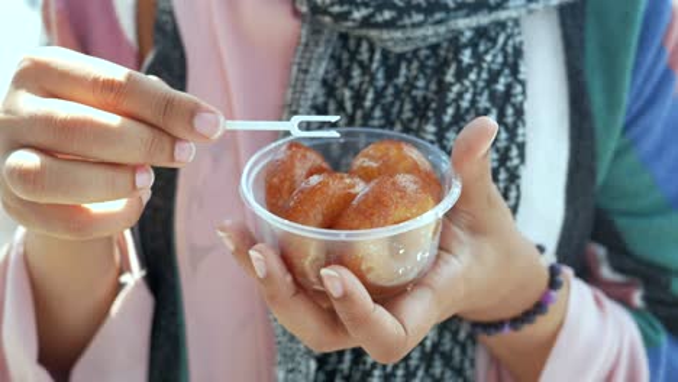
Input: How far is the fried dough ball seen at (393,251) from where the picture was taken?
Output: 46.9 centimetres
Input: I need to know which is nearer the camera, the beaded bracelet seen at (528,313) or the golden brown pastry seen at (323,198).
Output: The golden brown pastry
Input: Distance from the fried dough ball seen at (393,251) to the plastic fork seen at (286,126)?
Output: 7.1 centimetres
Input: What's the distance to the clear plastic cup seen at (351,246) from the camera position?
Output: 46.1 centimetres
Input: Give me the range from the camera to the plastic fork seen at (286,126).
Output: 47.3 centimetres
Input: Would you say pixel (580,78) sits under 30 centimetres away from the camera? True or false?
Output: False
